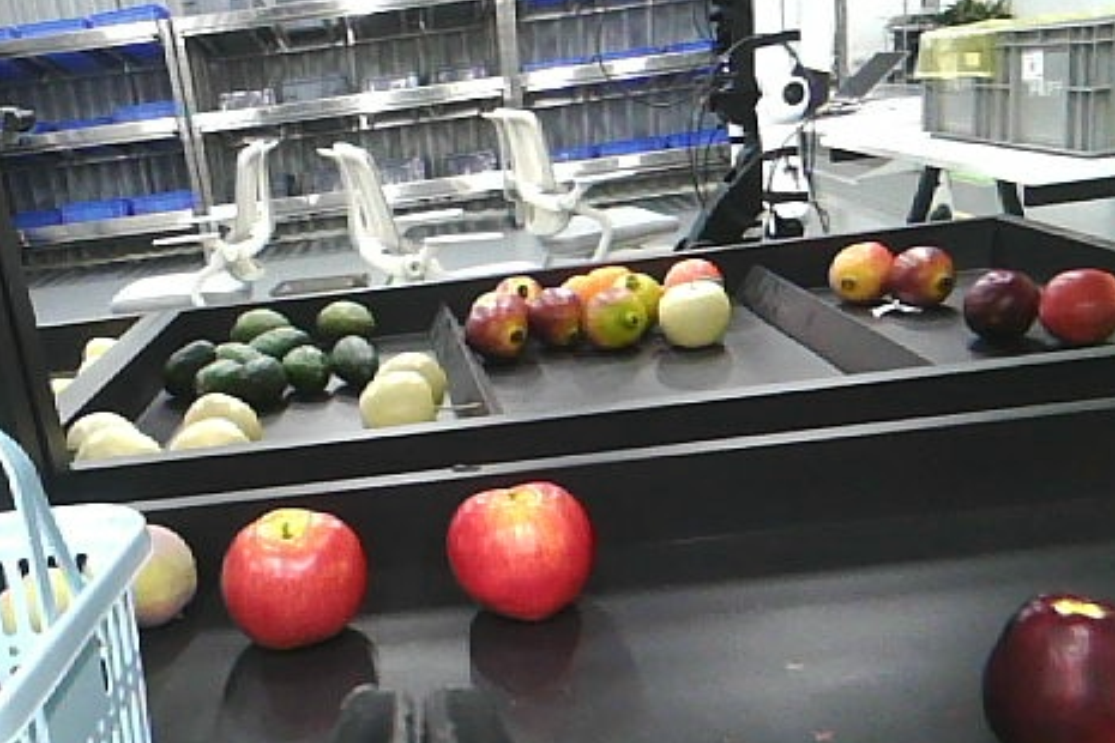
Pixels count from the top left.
**Question:** Excluding the object nearer the right edge of the view, which one remains, the dark red apple @ [1073, 674] or the brighter red apple @ [519, 540]?
**Answer:** the brighter red apple

**Question:** Which side of the brighter red apple @ [519, 540] is the inner side, facing the dark red apple @ [1073, 674], in the image, left or right?
**Answer:** right

